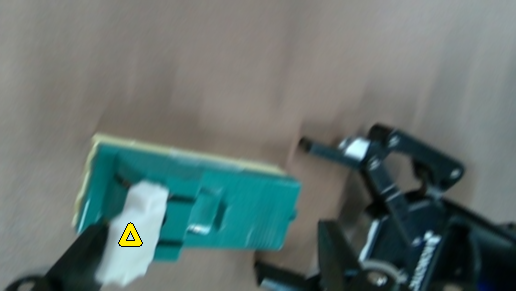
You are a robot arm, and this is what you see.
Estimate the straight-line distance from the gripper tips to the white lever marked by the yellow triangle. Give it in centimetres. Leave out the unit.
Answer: 4.3
